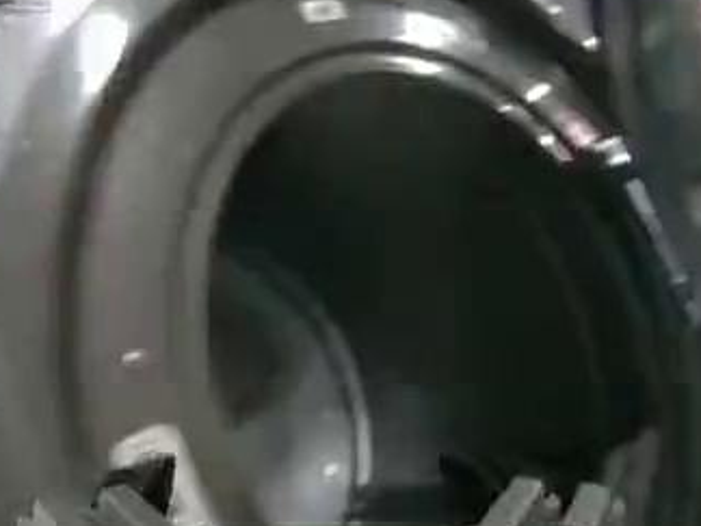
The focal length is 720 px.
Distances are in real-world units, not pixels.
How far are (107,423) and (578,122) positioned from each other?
42.6 centimetres

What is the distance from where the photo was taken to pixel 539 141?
56.8cm

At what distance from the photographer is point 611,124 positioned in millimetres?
590

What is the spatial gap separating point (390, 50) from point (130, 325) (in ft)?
0.920

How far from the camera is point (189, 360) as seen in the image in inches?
14.39

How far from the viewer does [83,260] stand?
1.172 ft

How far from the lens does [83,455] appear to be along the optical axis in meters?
0.329

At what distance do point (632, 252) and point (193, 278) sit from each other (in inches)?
14.18

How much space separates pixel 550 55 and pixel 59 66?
380 mm

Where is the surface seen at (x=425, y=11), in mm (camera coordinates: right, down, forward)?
(53, -184, 544)

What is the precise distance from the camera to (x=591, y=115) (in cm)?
58.9

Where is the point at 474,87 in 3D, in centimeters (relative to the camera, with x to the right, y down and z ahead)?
(9.1, -13.0, 55.3)

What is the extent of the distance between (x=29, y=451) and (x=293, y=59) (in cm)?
29.3

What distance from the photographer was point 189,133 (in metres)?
0.415

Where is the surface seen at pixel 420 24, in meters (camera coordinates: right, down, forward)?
(0.050, -0.174, 0.542)

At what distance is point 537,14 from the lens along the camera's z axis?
0.573 m

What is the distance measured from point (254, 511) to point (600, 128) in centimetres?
40.7

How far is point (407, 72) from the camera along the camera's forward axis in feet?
1.724
